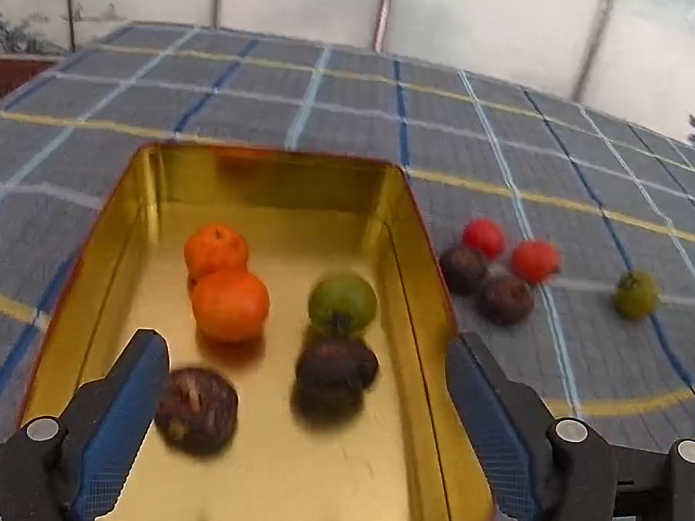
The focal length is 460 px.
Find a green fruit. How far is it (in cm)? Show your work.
Pixel: (342, 302)
Endpoints: (307, 300), (377, 307)
Size in the image = √((377 - 307)² + (307 - 300)²) = 70 px
Physical size ≈ 3.6 cm
Distance from the camera = focal length × physical size / size in the image = 460 × 3.6 / 70 = 23.7 cm
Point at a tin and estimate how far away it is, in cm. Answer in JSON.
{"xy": [274, 485], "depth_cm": 17.5}
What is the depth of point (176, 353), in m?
0.223
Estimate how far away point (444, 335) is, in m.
0.204
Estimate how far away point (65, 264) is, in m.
0.258
